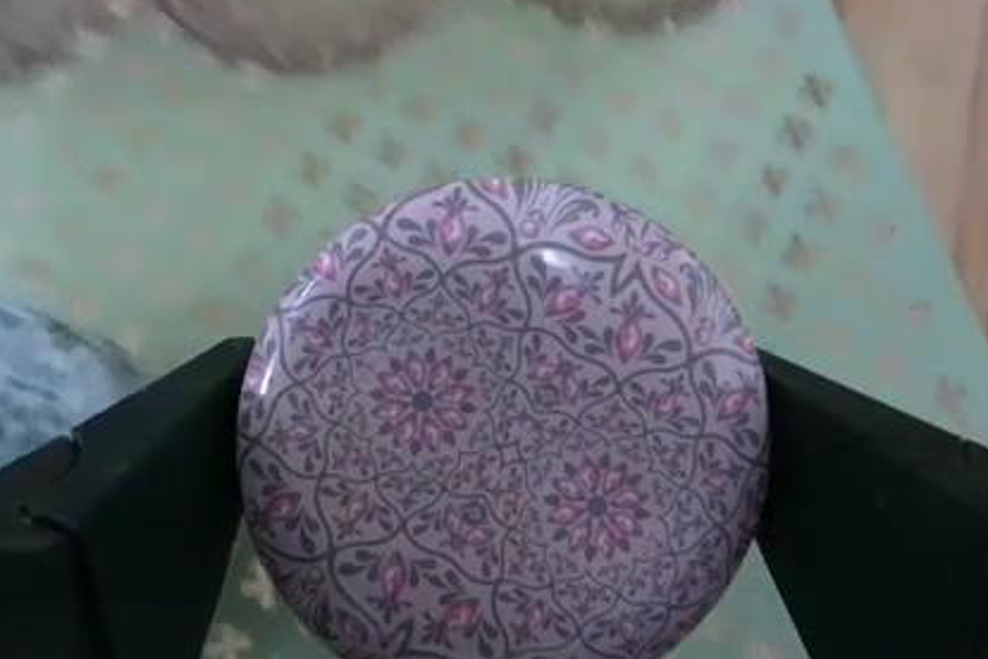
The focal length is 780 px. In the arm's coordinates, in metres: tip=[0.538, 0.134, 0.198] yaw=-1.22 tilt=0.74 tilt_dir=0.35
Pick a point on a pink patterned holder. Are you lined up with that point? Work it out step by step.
Pink patterned holder: at (502, 416)
Spot straight below the gripper: (490, 373)
Gap right in the picture ≈ -0.002 m
Gap up in the picture ≈ -0.010 m
Picture right, in the arm's axes = (cos(yaw), sin(yaw)) = (cos(-1.22), sin(-1.22)) = (0.344, -0.939)
Picture up, in the arm's axes = (-sin(yaw), cos(yaw)) = (0.939, 0.344)
Move = gap right × picture right + gap up × picture up = -0.002 × (0.344, -0.939) + (-0.010) × (0.939, 0.344) = (-0.010, -0.002) m
Goal = tip + move = (0.538, 0.134) + (-0.010, -0.002) = (0.528, 0.132) m
Distance to move = √((-0.010)² + (-0.002)²) = 0.010 m
Lined up (within 0.02 m)? 0.010 < 0.02, so yes
